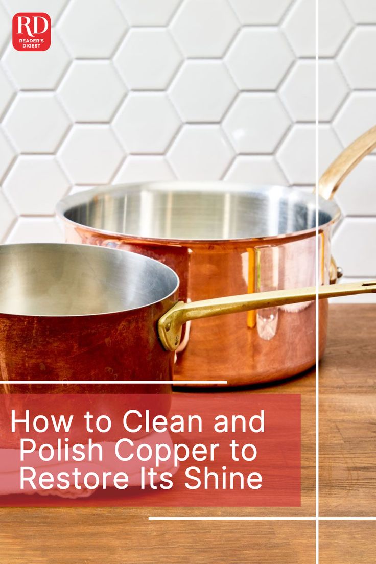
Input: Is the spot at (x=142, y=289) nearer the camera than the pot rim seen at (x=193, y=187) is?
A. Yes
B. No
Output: A
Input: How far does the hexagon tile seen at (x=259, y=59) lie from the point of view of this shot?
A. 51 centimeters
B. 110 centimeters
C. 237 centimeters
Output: B
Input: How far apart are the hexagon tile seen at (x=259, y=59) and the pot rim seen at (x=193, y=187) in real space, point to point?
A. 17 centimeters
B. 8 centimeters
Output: A
